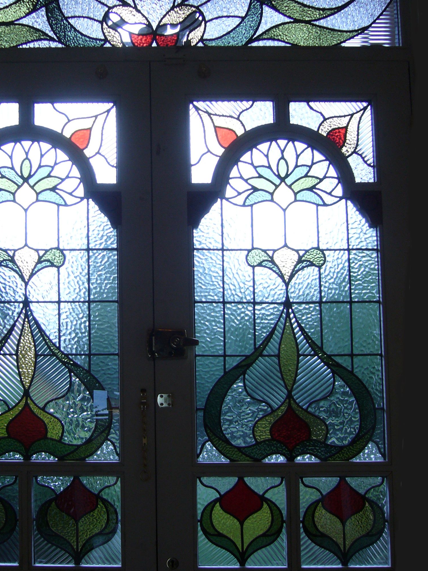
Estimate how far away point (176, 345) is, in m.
1.927
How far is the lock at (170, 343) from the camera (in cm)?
195.2
